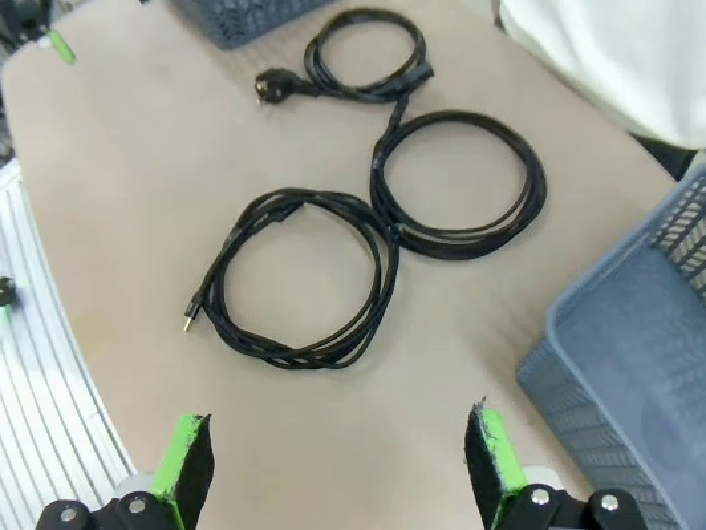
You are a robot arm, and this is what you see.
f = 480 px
[request] For the chunky plug seen at (275, 85) and the small connector seen at (193, 310), whose distance to the camera is larger?
(A) the chunky plug
(B) the small connector
[reply] A
[request] For the point at (254, 404) and the point at (120, 214), whose distance to the camera is larger?
(A) the point at (254, 404)
(B) the point at (120, 214)
[reply] B
[request] For the point at (544, 17) and the point at (629, 41), whose distance to the camera is larger?
(A) the point at (544, 17)
(B) the point at (629, 41)
[reply] A
[request] The small connector seen at (193, 310) from the chunky plug seen at (275, 85), distance?
(A) 5 inches
(B) 1 inch
(C) 10 inches
(D) 3 inches
[reply] C
[request] Estimate the distance from the camera to the point at (627, 181).
(A) 17 inches
(B) 11 inches
[reply] A
